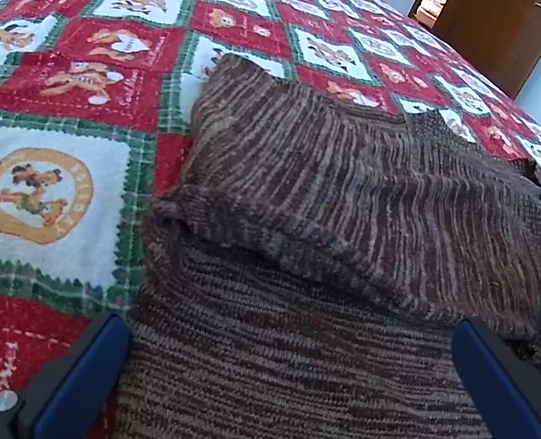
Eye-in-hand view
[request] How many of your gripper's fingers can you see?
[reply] Two fingers
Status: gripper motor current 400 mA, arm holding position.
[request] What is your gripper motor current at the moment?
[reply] My gripper motor current is 400 mA.
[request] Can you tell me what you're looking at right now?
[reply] I see a brown and grey striped knitted garment, partly folded over, lying on a red, white and green patterned bedspread, with my two gripper fingers at the bottom edges.
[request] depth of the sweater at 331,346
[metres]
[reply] about 0.122 m
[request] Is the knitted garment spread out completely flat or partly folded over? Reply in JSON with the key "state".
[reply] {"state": "partly folded over"}
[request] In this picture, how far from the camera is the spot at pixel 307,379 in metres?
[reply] about 0.110 m
